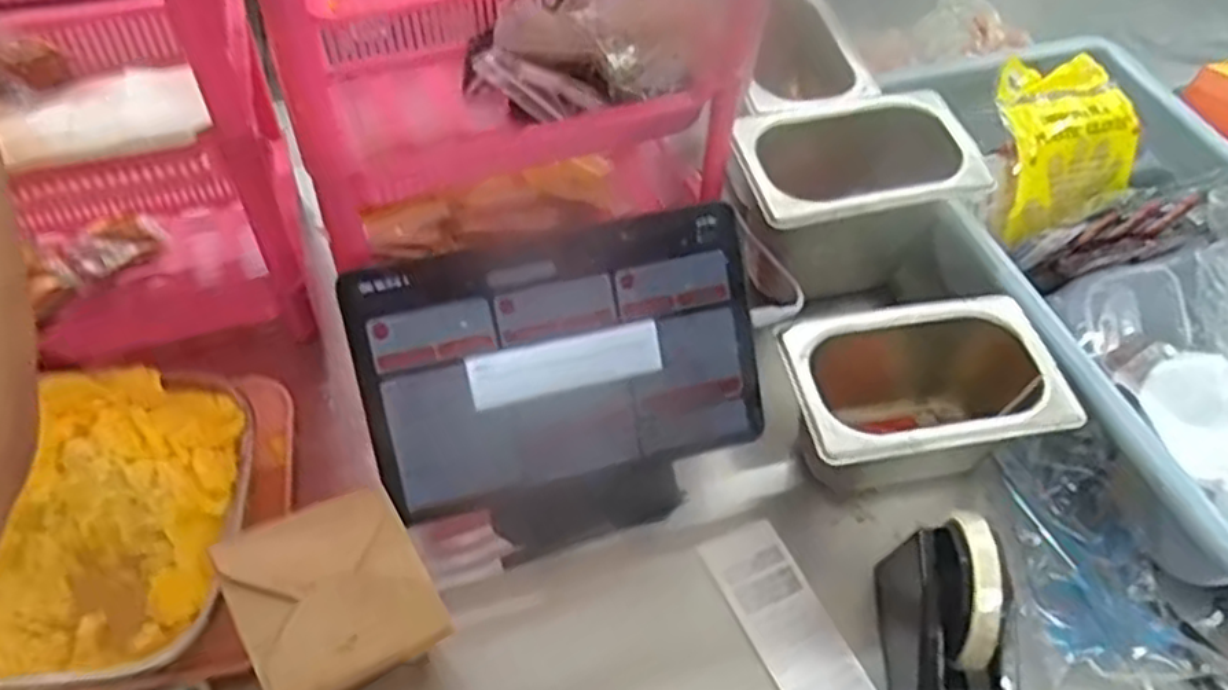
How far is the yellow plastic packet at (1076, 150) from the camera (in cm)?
74.6
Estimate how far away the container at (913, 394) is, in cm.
62.8
